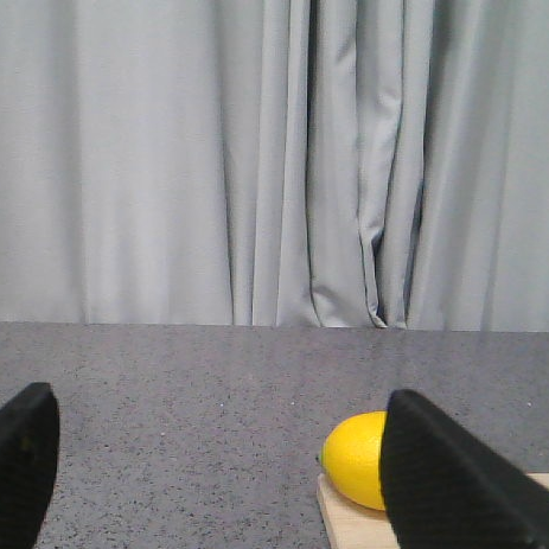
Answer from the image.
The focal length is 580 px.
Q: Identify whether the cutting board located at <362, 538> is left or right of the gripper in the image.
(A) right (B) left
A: (A) right
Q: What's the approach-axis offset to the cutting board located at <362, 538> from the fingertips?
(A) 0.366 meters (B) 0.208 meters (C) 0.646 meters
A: (B) 0.208 meters
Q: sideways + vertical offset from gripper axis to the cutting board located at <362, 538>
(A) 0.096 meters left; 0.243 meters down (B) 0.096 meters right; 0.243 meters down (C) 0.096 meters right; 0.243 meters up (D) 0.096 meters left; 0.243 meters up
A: (B) 0.096 meters right; 0.243 meters down
